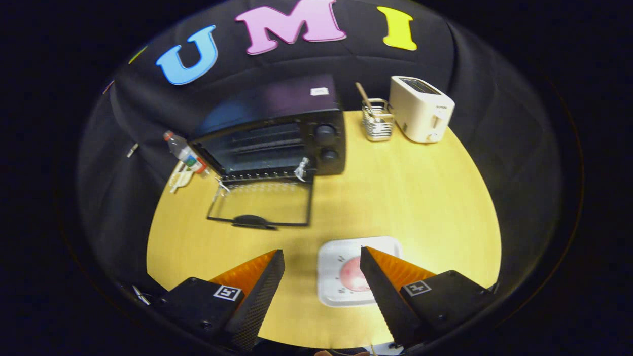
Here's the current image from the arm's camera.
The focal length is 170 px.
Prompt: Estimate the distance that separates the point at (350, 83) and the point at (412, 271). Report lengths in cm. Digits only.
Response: 69.7

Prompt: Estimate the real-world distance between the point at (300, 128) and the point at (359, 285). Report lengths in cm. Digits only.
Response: 33.8

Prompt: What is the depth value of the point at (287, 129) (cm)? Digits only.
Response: 42.9

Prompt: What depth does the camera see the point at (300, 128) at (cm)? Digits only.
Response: 27.3

